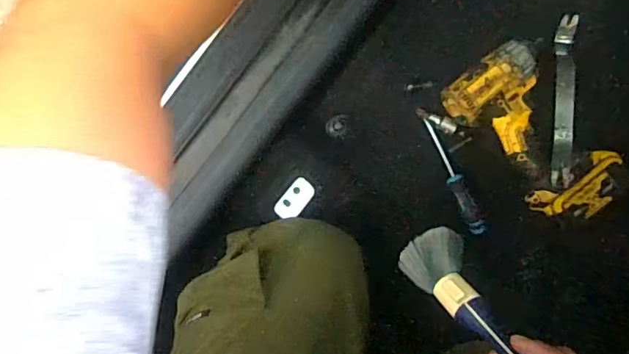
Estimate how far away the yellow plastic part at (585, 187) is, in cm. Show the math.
Edge pixels: (535, 211), (620, 154)
True size ≈ 13.1 cm
Size in pixels = √((620 − 535)² + (211 − 154)²) = 102 px
Focal length ≈ 490 px
Depth = focal length × true size / size in pixels = 490 × 13.1 / 102 = 62.9 cm
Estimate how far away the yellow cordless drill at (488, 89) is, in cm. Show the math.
Edge pixels: (515, 39), (516, 160)
True size ≈ 16.0 cm
Size in pixels = √((516 − 515)² + (160 − 39)²) = 121 px
Depth = focal length × true size / size in pixels = 490 × 16.0 / 121 = 64.8 cm
